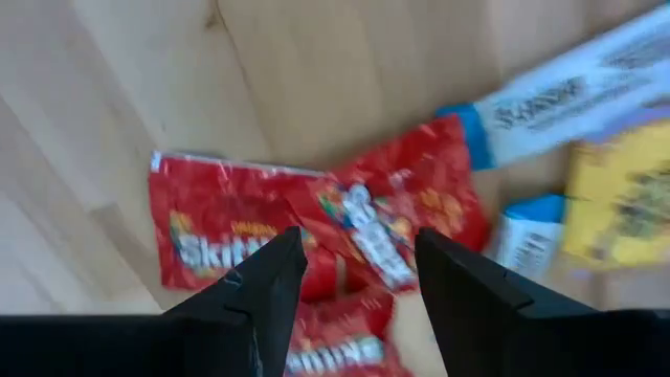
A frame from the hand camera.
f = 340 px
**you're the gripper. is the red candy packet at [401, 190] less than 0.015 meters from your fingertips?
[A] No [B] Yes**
A

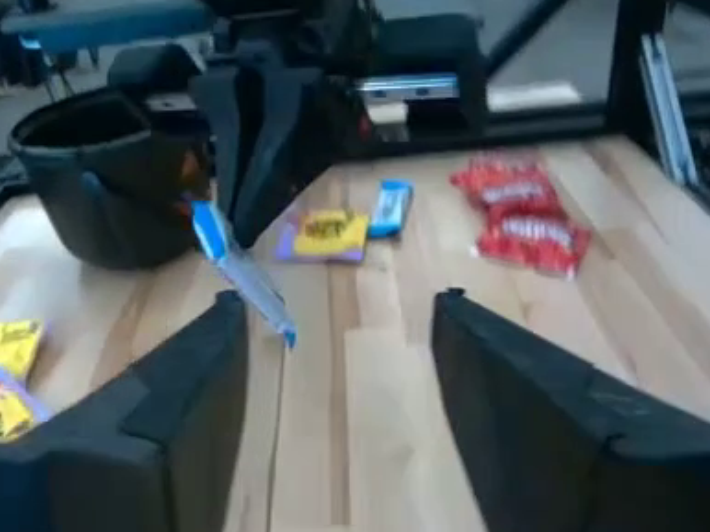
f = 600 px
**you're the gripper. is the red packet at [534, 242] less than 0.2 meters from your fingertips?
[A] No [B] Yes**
A

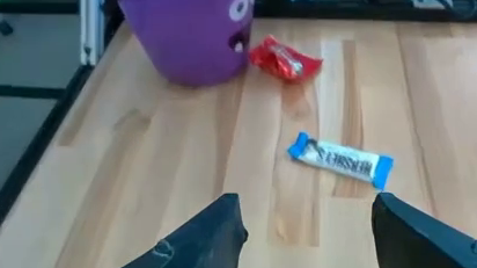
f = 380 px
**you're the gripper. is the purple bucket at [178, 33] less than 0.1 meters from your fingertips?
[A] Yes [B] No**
B

